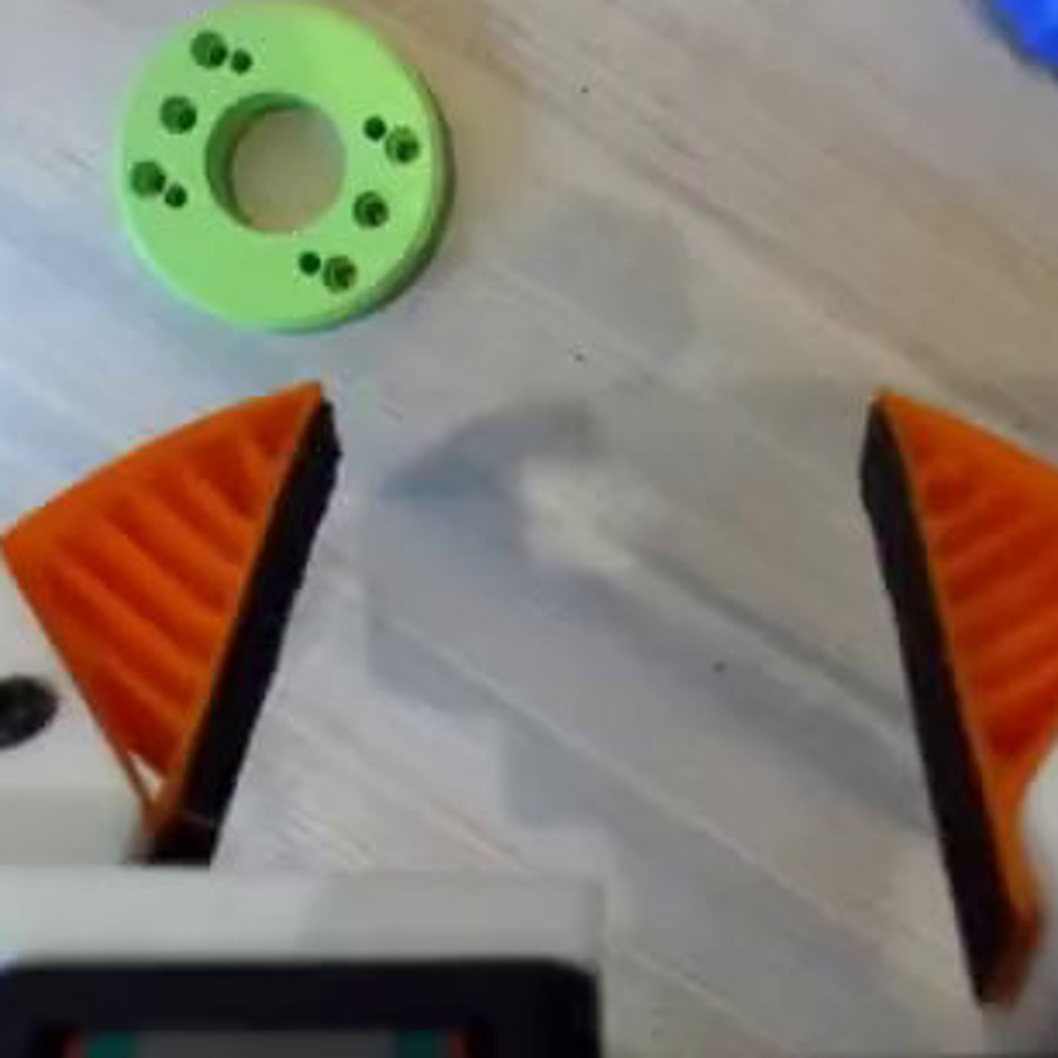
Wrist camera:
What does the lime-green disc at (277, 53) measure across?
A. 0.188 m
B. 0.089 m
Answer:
B
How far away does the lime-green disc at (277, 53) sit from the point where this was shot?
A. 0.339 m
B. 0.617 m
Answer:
A
